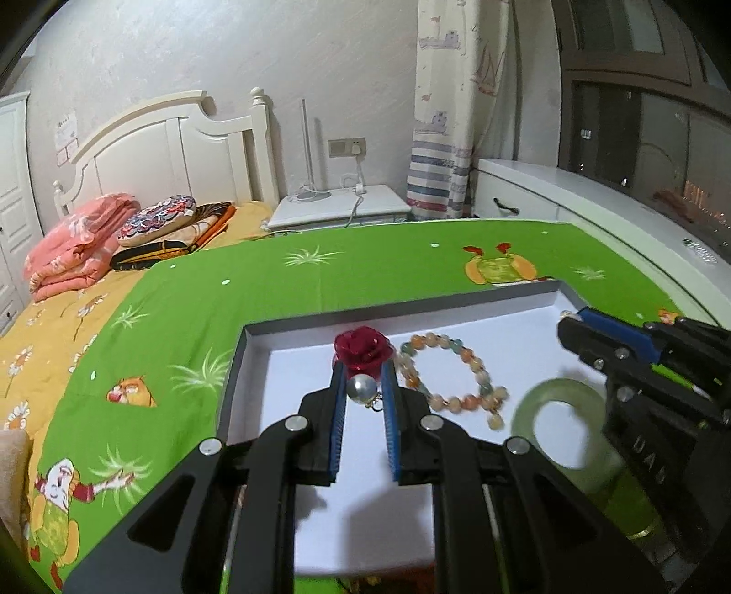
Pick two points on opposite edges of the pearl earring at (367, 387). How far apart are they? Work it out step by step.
Real size ≈ 1.3 cm
Opposite edges: (360, 403), (373, 378)
Apparent size = √((373 − 360)² + (403 − 378)²) = 28 px
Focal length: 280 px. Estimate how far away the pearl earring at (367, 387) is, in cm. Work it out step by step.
Distance from the camera = focal length × real size ÷ apparent size = 280 × 1.3 ÷ 28 = 13.0 cm
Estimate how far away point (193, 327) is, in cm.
25.0
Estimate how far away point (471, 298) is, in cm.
22.0
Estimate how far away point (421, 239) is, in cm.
38.1
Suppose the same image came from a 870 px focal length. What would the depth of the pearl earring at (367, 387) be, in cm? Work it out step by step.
Distance from the camera = focal length × real size ÷ apparent size = 870 × 1.3 ÷ 28 = 40.4 cm
